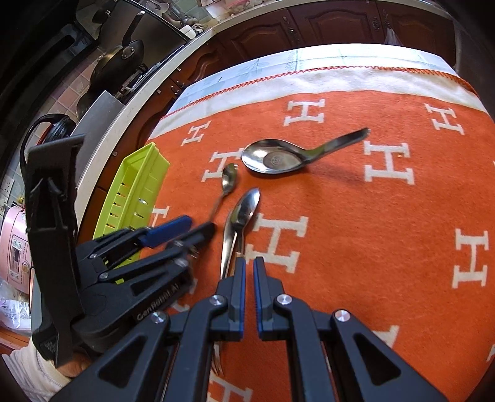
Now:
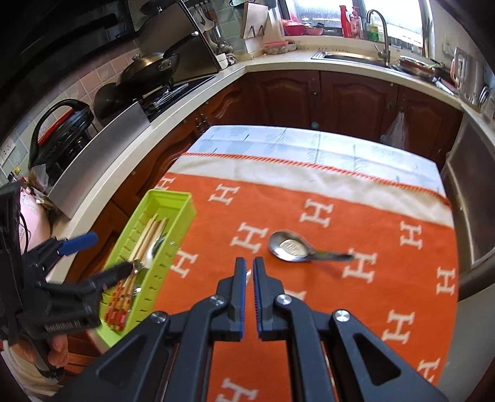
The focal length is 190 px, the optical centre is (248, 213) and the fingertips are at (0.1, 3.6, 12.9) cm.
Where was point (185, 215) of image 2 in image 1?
[159, 169]
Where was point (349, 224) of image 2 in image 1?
[353, 113]
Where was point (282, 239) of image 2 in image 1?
[263, 154]
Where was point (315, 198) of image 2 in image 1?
[299, 98]
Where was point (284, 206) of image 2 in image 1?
[261, 118]
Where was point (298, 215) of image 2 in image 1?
[280, 121]
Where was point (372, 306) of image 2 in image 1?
[425, 225]
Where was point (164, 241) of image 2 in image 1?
[135, 204]
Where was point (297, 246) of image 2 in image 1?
[285, 157]
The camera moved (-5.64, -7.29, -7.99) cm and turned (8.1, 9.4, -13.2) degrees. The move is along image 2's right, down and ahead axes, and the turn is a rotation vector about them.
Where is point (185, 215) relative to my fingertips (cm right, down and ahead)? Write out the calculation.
In image 1: (159, 169)
Lens distortion: too large to triangulate
Estimated depth ≈ 30.6 cm
Right of the camera ≈ -10.6 cm
Down from the camera ≈ 0.3 cm
Offset = (right, down, depth) − fingertips = (-10.6, 0.3, 30.6) − (0.1, 3.6, 12.9) = (-10.7, -3.3, 17.7) cm
Between the fingers? no
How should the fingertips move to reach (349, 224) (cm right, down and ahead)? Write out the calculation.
In image 1: (353, 113)
Lens distortion: too large to triangulate
Estimated depth ≈ 26.4 cm
Right of the camera ≈ 15.8 cm
Down from the camera ≈ 1.7 cm
Offset = (right, down, depth) − fingertips = (15.8, 1.7, 26.4) − (0.1, 3.6, 12.9) = (15.7, -1.9, 13.5) cm
Between the fingers? no
